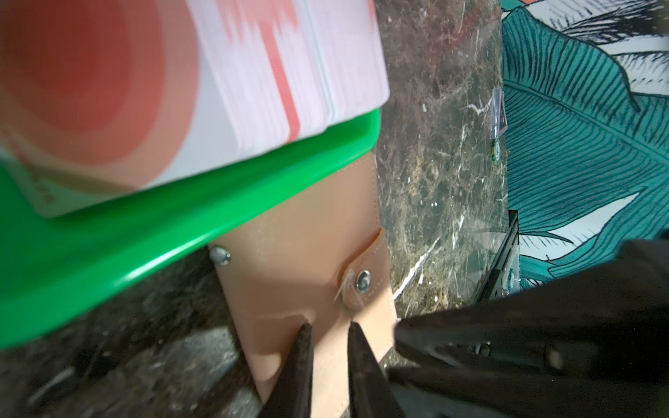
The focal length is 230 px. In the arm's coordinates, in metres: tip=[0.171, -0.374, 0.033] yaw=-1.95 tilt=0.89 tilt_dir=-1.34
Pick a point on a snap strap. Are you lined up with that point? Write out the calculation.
Snap strap: at (363, 280)
Spot straight below the gripper: (324, 333)
Gap right in the image ≈ 0.020 m
Gap up in the image ≈ 0.017 m
Image right, in the arm's axes = (cos(yaw), sin(yaw)) = (cos(-1.95), sin(-1.95)) = (-0.370, -0.929)
Image up, in the arm's axes = (-sin(yaw), cos(yaw)) = (0.929, -0.370)
Move = gap right * image right + gap up * image up = 0.020 * (-0.370, -0.929) + 0.017 * (0.929, -0.370) = (0.008, -0.025) m
Goal = tip + move = (0.171, -0.374) + (0.008, -0.025) = (0.179, -0.399) m
Distance to move = sqrt(0.008^2 + (-0.025)^2) = 0.026 m
Lined up (within 0.02 m)? 0.026 >= 0.02, so no
